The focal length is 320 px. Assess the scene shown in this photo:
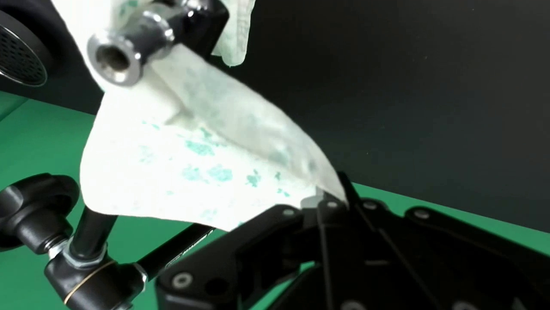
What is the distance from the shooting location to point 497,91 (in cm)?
28.3

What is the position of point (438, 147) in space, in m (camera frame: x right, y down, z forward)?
(0.182, -0.010, 0.356)

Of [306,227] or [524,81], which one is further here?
[524,81]

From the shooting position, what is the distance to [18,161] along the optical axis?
0.604m

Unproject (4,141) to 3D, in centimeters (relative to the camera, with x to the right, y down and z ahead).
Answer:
(-54.7, -3.1, 63.4)

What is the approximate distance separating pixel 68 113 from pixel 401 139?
66.7 cm

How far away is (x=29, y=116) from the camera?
67.1 centimetres

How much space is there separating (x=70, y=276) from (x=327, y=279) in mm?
227

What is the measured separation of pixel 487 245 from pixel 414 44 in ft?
0.688

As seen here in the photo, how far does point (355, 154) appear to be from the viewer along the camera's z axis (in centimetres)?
39.6

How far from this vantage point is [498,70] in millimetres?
267

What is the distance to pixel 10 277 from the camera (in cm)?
48.8

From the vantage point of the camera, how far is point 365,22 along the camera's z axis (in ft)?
0.852

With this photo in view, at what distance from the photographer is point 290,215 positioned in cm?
11.8

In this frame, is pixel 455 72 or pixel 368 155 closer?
pixel 455 72

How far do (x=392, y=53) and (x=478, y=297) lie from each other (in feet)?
0.798

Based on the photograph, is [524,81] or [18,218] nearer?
[18,218]

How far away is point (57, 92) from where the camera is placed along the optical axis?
43.1 centimetres

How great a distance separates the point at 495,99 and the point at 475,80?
0.102 feet

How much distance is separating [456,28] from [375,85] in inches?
3.21

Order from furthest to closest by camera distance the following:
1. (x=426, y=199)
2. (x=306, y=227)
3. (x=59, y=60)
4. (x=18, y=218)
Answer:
1. (x=426, y=199)
2. (x=59, y=60)
3. (x=18, y=218)
4. (x=306, y=227)

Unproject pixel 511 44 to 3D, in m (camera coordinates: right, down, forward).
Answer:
(0.184, -0.088, 0.247)

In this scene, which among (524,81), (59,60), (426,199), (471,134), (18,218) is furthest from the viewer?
(426,199)
